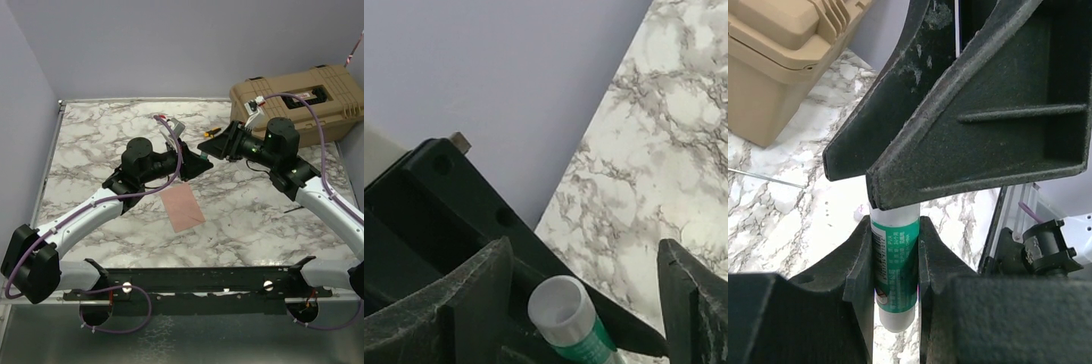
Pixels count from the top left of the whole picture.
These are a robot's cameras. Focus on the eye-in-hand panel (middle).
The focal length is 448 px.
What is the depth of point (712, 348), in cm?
7.6
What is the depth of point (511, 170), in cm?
77.9
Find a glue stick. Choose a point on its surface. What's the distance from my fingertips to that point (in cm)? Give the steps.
Where the fingertips would meet: pixel (583, 249), depth: about 14.9 cm
Glue stick: pixel (580, 336), depth: about 14.2 cm
Forward = object depth - fingertip depth = 14.2 - 14.9 = -0.7 cm
Right of the fingertips: about -0.1 cm
Down from the fingertips: about 2.7 cm
Straight-line distance = sqrt(forward^2 + right^2 + down^2) = sqrt((-0.7)^2 + (-0.1)^2 + 2.7^2) = 2.8 cm
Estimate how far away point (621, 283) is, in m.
0.580
